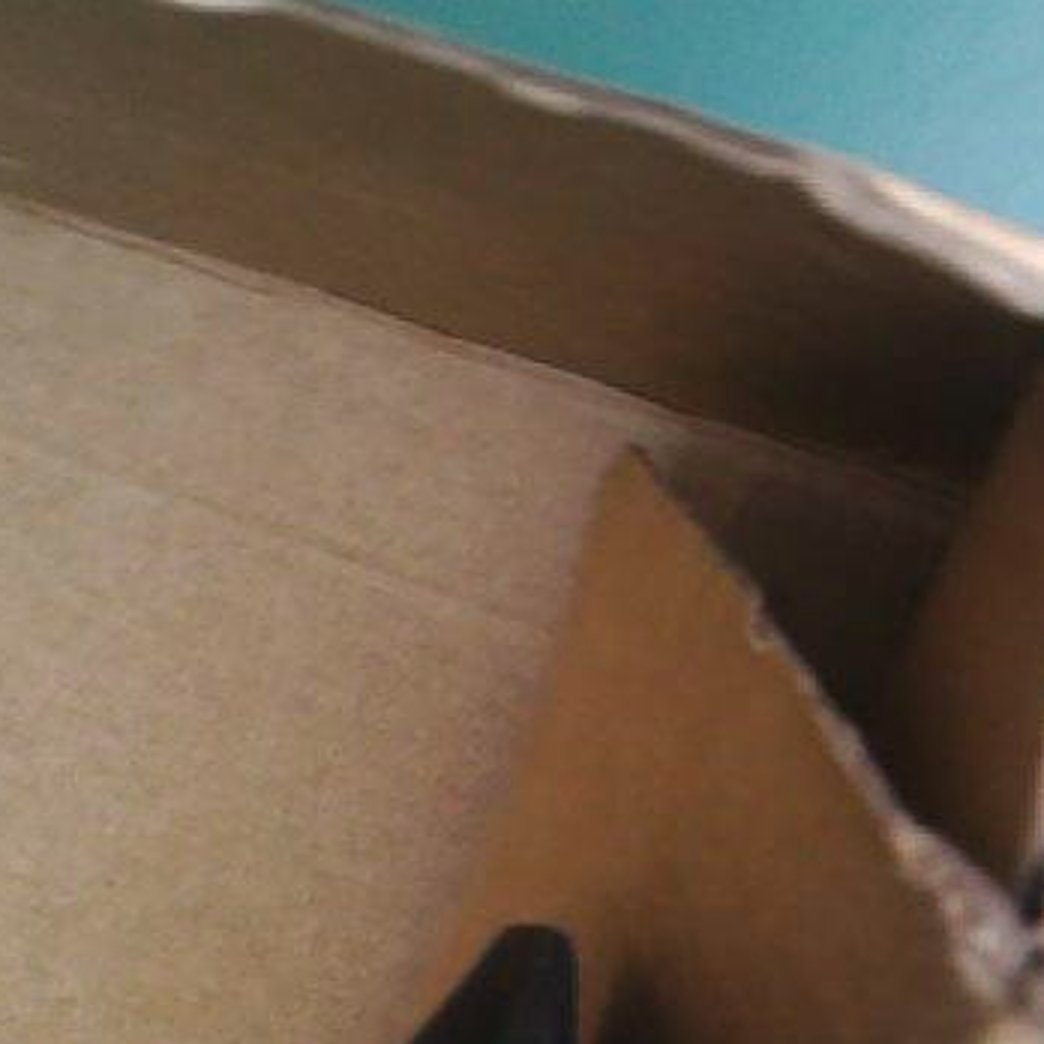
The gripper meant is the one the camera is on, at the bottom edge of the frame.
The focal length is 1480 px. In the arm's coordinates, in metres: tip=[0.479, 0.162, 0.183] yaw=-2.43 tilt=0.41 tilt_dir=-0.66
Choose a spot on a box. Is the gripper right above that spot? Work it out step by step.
Box: at (238, 385)
Going straight down, the gripper lands at: (758, 902)
Error right in the picture ~ -0.072 m
Error up in the picture ~ 0.070 m
Picture right, in the arm's axes = (cos(yaw), sin(yaw)) = (cos(-2.43), sin(-2.43)) = (-0.757, -0.653)
Picture up, in the arm's axes = (-sin(yaw), cos(yaw)) = (0.653, -0.757)
Move = error right * picture right + error up * picture up = -0.072 * (-0.757, -0.653) + 0.070 * (0.653, -0.757) = (0.100, -0.006) m
Target = tip + move = (0.479, 0.162) + (0.100, -0.006) = (0.579, 0.156) m
Length of the move = sqrt(0.100**2 + (-0.006)**2) = 0.100 m
Lined up (within 0.02 m)? 0.100 >= 0.02, so no
